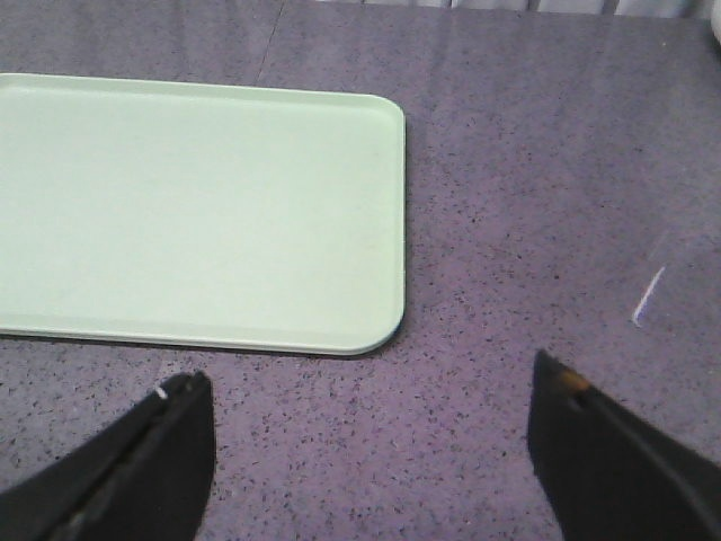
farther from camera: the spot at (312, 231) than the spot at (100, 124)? no
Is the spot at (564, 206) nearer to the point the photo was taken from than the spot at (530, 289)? no
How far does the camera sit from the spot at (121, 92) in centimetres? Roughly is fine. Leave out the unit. 48
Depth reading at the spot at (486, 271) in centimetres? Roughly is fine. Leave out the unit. 36
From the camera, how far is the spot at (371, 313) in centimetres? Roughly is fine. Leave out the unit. 33
